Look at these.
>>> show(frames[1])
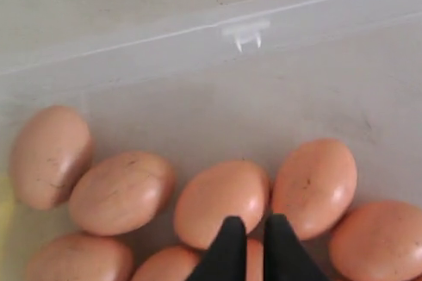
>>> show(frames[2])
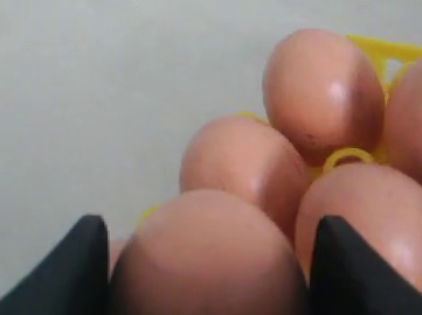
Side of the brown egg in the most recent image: right.
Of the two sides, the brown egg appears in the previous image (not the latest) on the left.
